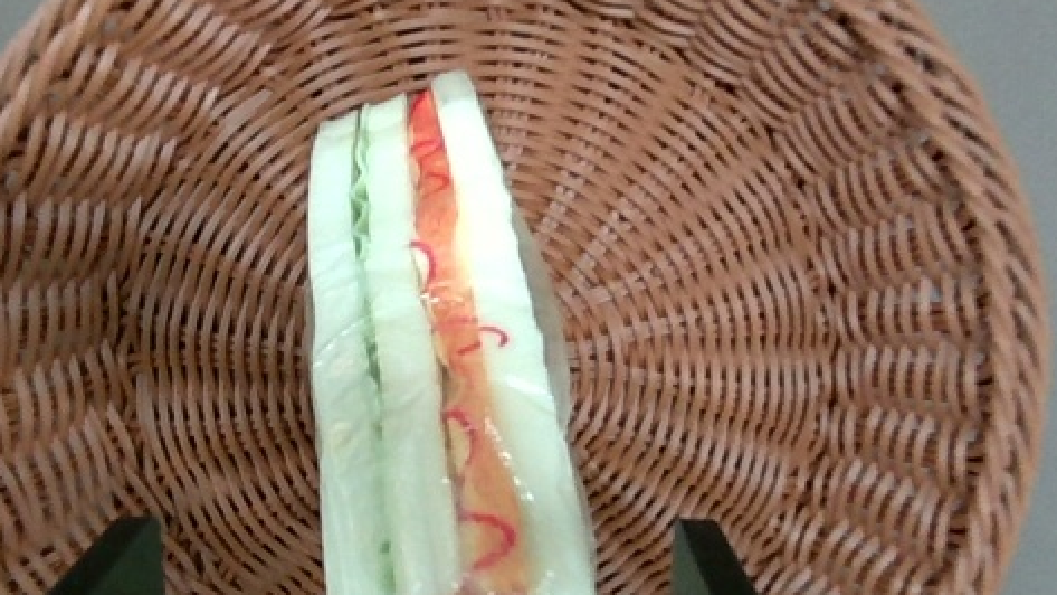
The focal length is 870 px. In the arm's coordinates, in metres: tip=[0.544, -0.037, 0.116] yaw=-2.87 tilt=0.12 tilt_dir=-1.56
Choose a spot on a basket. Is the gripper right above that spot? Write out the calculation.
Basket: at (796, 269)
Spot straight below the gripper: (424, 533)
Gap right in the image ≈ 0.109 m
Gap up in the image ≈ 0.041 m
Image right, in the arm's axes = (cos(yaw), sin(yaw)) = (cos(-2.87), sin(-2.87)) = (-0.963, -0.268)
Image up, in the arm's axes = (-sin(yaw), cos(yaw)) = (0.268, -0.963)
Move = gap right × image right + gap up × image up = 0.109 × (-0.963, -0.268) + 0.041 × (0.268, -0.963) = (-0.094, -0.069) m
New position = tip + move = (0.544, -0.037) + (-0.094, -0.069) = (0.450, -0.106) m
Distance to move = √((-0.094)² + (-0.069)²) = 0.117 m
Lined up (within 0.02 m)? 0.117 ≥ 0.02, so no
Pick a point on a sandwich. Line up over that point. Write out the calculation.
Sandwich: at (439, 423)
Spot straight below the gripper: (424, 533)
Gap right in the image ≈ 0.003 m
Gap up in the image ≈ 0.019 m
Image right, in the arm's axes = (cos(yaw), sin(yaw)) = (cos(-2.87), sin(-2.87)) = (-0.963, -0.268)
Image up, in the arm's axes = (-sin(yaw), cos(yaw)) = (0.268, -0.963)
Move = gap right × image right + gap up × image up = 0.003 × (-0.963, -0.268) + 0.019 × (0.268, -0.963) = (0.002, -0.019) m
New position = tip + move = (0.544, -0.037) + (0.002, -0.019) = (0.546, -0.056) m
Distance to move = √(0.002² + (-0.019)²) = 0.019 m
Already lined up (within 0.02 m)? 0.019 < 0.02, so yes
